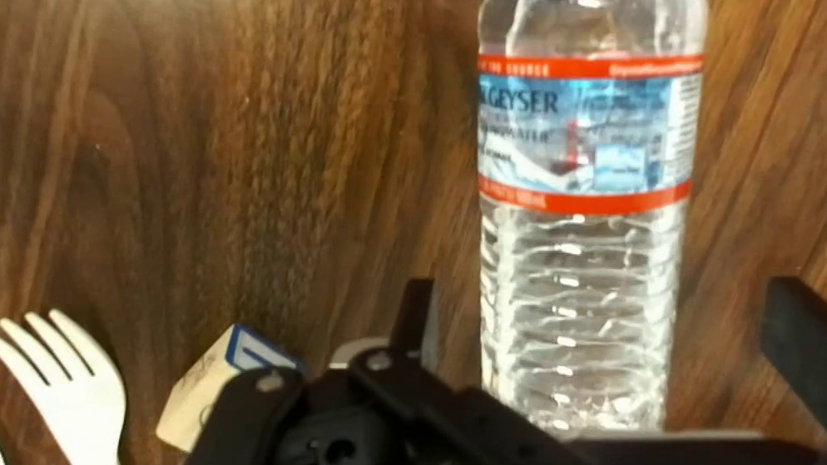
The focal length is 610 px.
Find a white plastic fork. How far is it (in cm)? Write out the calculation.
Position in the image: (80, 394)
Endpoints: (49, 428), (120, 379)
Size in pixels = √((120 - 49)² + (428 - 379)²) = 86 px
True size ≈ 2.6 cm
Depth = focal length × true size / size in pixels = 610 × 2.6 / 86 = 18.4 cm
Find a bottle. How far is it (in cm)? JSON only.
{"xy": [594, 7], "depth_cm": 14.4}
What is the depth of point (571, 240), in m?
0.159
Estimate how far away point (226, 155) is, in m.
0.188
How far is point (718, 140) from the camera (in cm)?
23.8
